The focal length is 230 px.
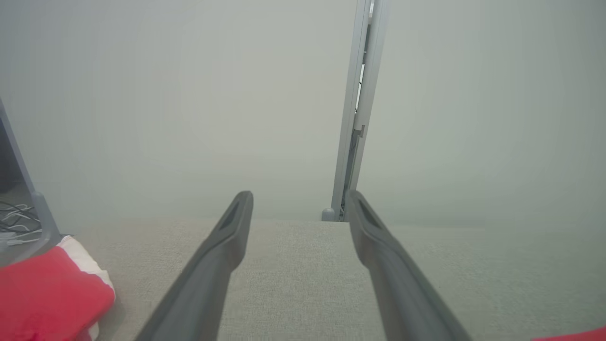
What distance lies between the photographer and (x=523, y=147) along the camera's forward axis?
0.644 meters

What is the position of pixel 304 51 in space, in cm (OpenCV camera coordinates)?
(0.5, -31.6, 55.7)

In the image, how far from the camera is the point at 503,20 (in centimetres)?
52.2

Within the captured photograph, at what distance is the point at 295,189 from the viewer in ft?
2.337

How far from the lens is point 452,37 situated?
54.4 centimetres

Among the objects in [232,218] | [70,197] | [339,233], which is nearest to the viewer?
[232,218]

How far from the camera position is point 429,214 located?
2.461 feet

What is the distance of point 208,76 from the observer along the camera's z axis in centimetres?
58.1

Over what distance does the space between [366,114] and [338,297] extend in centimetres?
49.4

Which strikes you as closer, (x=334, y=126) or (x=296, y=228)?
(x=296, y=228)

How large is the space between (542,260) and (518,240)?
6.0 cm

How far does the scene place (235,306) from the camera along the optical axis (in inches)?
10.22

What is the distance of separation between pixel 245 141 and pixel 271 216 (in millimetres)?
252

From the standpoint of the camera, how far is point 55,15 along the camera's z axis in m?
0.520

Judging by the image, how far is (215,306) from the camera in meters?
0.065

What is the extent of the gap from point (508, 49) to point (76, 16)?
1060mm

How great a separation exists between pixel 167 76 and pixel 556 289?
86.4 centimetres

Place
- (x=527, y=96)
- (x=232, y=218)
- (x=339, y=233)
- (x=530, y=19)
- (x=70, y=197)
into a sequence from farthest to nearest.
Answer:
1. (x=70, y=197)
2. (x=527, y=96)
3. (x=530, y=19)
4. (x=339, y=233)
5. (x=232, y=218)

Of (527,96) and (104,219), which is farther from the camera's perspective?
(104,219)

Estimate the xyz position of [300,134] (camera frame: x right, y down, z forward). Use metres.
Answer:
(-0.004, -0.130, 0.642)

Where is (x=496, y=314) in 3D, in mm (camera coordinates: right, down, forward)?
(230, 157, 262)

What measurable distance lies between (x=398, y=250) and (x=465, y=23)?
704 mm

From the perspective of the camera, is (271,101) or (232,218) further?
(271,101)
